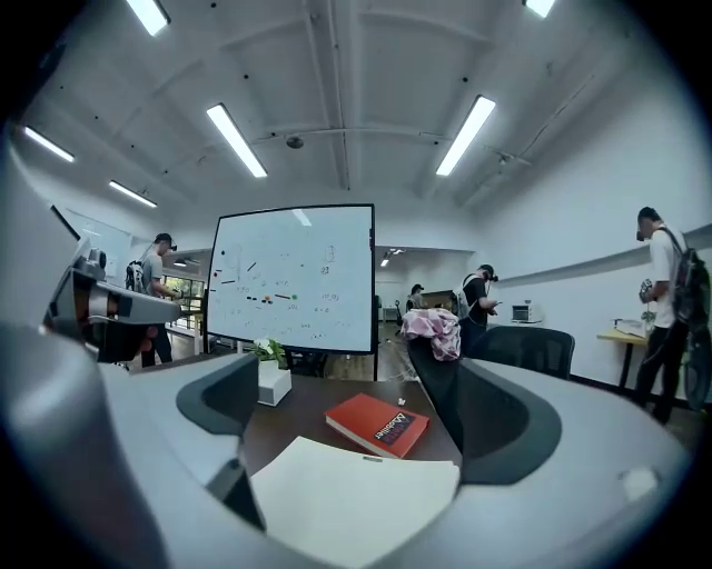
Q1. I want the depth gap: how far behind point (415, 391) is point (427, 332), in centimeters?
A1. 19 centimetres

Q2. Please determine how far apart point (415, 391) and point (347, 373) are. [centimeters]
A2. 212 centimetres

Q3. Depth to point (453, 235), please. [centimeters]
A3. 313 centimetres

